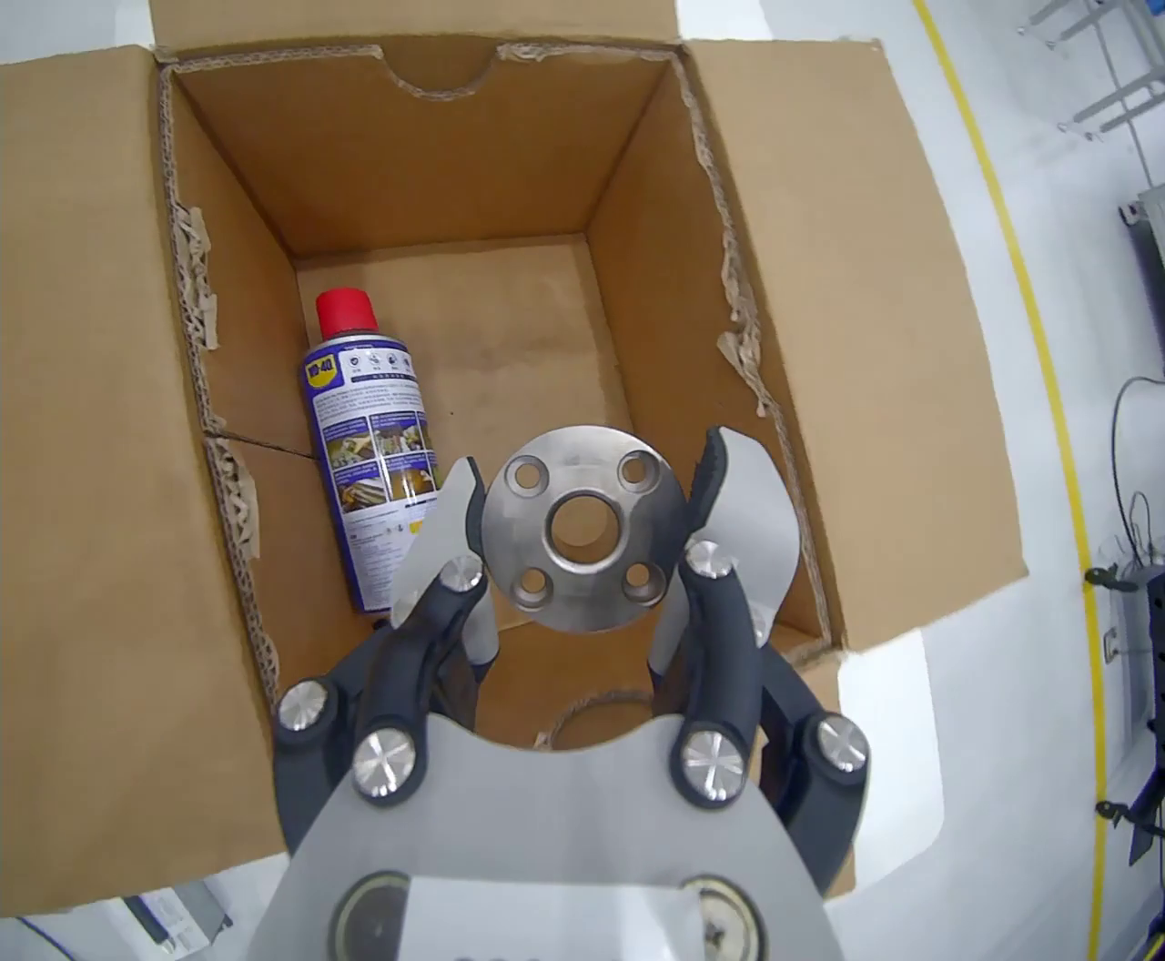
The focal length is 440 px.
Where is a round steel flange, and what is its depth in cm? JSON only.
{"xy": [576, 591], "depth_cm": 10.8}
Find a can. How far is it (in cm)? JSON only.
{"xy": [366, 411], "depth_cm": 23.7}
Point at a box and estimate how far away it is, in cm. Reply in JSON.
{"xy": [592, 218], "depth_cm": 32.5}
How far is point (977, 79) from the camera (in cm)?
158.8
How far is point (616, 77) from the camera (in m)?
0.207
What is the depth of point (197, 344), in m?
0.148
